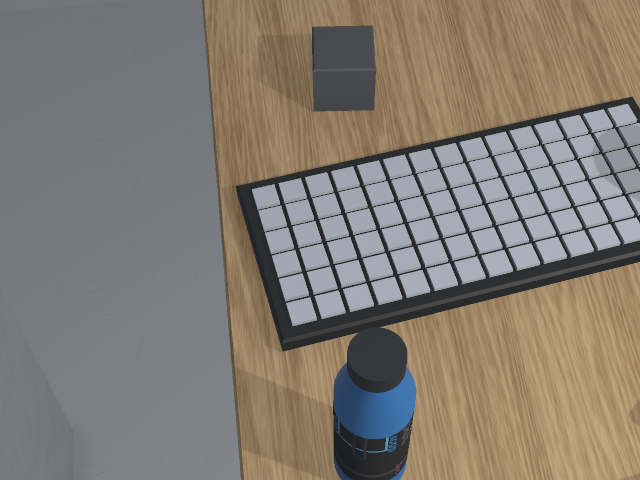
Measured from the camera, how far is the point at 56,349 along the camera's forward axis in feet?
5.593

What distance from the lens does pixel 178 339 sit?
1.712 meters

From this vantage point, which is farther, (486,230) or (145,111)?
(145,111)

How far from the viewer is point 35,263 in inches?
70.90

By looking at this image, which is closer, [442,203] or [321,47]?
[442,203]

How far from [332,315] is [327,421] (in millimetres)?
68

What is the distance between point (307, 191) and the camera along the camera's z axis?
28.20 inches

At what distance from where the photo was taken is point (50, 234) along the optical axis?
1.835 m

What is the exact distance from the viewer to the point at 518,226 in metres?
0.694

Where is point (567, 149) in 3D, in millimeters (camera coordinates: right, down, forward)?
(175, -64, 730)

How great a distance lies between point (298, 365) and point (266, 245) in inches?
3.41

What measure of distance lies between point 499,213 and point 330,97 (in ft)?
0.512

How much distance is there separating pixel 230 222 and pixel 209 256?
43.05 inches

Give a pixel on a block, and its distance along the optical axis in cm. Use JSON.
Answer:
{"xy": [343, 68], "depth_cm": 73.8}

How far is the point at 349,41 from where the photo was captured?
753 millimetres

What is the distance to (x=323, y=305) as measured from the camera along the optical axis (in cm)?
66.1

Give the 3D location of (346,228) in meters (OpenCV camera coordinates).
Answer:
(0.018, -0.008, 0.695)

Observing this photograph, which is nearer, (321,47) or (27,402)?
(321,47)
